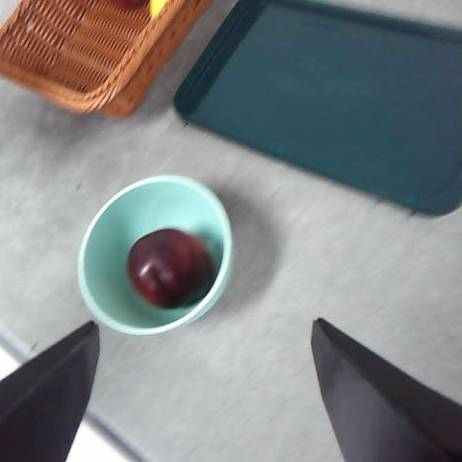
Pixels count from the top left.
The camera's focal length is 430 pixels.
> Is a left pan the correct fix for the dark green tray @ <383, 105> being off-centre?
no
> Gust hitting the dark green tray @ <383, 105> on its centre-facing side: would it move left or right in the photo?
right
